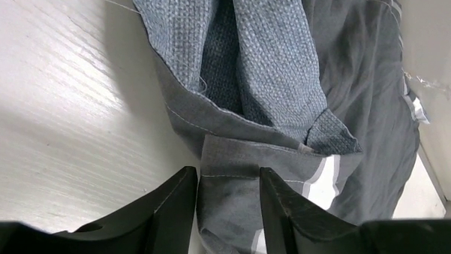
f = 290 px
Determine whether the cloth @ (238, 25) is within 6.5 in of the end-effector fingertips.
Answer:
Yes
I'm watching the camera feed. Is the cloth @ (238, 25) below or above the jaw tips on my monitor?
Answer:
Above
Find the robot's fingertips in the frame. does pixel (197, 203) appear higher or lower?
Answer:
Lower
